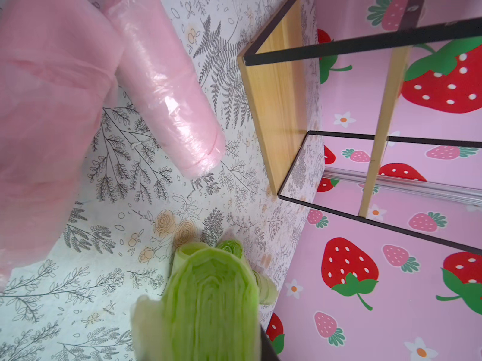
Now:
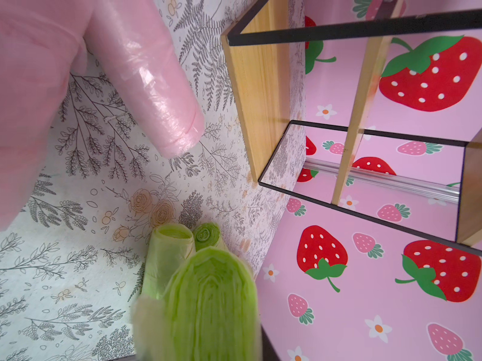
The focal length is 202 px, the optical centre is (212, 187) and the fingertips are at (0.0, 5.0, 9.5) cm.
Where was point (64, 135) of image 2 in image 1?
[95, 164]
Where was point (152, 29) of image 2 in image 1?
[177, 60]
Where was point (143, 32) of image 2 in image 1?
[168, 65]
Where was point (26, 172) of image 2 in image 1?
[65, 203]
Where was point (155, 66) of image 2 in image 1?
[179, 94]
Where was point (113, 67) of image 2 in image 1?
[141, 98]
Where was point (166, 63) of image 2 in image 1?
[190, 90]
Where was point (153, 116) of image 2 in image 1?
[177, 140]
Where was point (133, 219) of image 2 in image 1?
[157, 240]
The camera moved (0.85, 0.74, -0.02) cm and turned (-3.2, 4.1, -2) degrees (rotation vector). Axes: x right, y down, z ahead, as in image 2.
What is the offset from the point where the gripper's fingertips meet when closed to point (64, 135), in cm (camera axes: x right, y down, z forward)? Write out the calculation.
Same point in image 1: (95, 164)
Lens distortion: small, but non-square pixels can throw off triangulation
Depth by eye ≈ 15.5 cm
Right of the camera ≈ -11.3 cm
Down from the camera ≈ -3.7 cm
Offset = (right, down, depth) - fingertips = (-11.3, -3.7, 15.5) - (0.0, 5.0, 9.5) = (-11.3, -8.7, 6.0) cm
Between the fingers? no
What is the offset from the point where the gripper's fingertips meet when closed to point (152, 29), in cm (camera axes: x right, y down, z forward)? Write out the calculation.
Same point in image 1: (177, 60)
Lens distortion: small
Corrected for the turn = (177, 60) rotated by (3.2, -4.1, 2) degrees = (165, 40)
Shift in x = 165 - 152 = 13 px
Pixels from centre = 165 - 212 = -47 px
Depth = (focal length * move right - pixels from centre * move ahead) / shift = (202 * 0.85 - (-47) * (-0.02)) / 13 = (171.7 - 0.94) / 13 = 170.76 / 13 = 13.1 cm
Right of the camera ≈ -3.9 cm
Down from the camera ≈ -9.6 cm
Offset = (right, down, depth) - fingertips = (-3.9, -9.6, 13.1) - (0.0, 5.0, 9.5) = (-3.9, -14.6, 3.6) cm
Between the fingers? no
